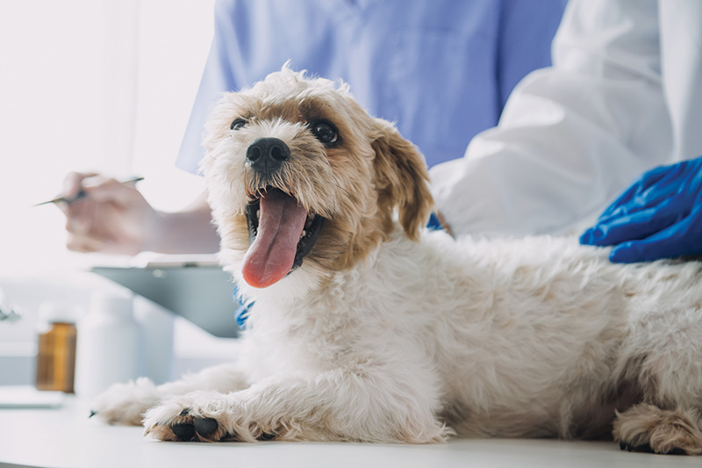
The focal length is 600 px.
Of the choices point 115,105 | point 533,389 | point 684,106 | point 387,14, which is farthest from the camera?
point 115,105

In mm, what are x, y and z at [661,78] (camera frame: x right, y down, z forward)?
(1119, -560, 2162)

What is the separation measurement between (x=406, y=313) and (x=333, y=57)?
1596mm

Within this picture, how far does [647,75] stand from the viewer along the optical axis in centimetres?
214

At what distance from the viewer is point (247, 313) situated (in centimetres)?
167

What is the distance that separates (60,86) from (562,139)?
7.33 feet

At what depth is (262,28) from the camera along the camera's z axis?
8.55 ft

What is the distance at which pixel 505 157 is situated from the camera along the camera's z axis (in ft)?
6.54

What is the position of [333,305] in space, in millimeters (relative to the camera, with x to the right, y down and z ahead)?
(-38, 156, 1315)

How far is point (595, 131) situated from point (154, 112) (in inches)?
83.7

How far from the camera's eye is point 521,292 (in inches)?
58.1

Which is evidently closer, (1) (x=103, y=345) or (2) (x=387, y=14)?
(1) (x=103, y=345)

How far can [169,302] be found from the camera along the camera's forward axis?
2195 millimetres

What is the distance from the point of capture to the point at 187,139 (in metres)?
2.30

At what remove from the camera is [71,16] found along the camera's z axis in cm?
289

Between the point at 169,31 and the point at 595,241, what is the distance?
2.41 m

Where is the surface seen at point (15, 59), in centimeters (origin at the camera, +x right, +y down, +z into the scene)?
(-149, -78, 266)

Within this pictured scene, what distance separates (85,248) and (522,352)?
1305 millimetres

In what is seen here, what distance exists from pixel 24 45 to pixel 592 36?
2.40m

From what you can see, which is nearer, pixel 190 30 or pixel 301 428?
pixel 301 428

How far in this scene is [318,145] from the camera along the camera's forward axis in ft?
4.19

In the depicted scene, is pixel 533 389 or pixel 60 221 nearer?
pixel 533 389

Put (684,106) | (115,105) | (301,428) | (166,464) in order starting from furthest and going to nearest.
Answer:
(115,105) > (684,106) > (301,428) > (166,464)
